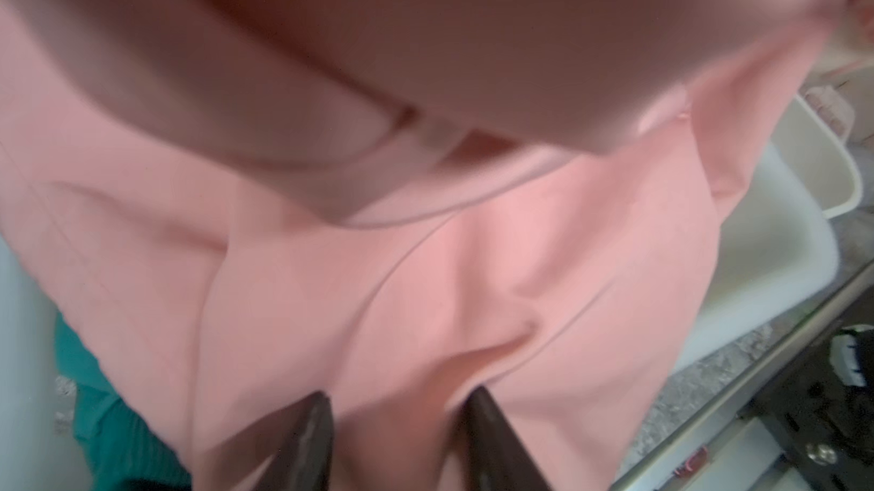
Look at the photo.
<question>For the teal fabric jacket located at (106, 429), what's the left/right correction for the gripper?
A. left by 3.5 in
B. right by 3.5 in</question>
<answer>A</answer>
